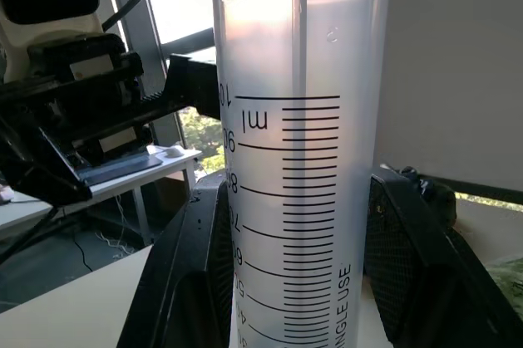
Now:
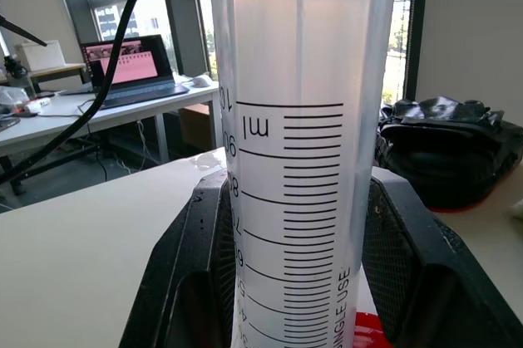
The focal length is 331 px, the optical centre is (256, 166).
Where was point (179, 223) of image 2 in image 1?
on the gripper
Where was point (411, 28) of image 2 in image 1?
hidden
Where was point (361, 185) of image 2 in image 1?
on the gripper
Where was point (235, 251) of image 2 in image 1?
on the gripper
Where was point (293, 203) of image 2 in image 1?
moved
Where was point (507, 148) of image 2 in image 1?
[439, 213]
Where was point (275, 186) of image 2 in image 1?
moved
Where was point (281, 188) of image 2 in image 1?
moved
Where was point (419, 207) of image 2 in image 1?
on the gripper
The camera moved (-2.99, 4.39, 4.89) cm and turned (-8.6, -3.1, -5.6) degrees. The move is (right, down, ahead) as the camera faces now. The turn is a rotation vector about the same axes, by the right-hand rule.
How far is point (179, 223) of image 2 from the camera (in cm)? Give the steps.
Same point in image 1: it moves with the camera, so can't triangulate
Depth ≈ 6.9 cm
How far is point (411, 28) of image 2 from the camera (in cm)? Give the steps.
Same point in image 1: hidden, so can't triangulate
Depth ≈ 89.6 cm
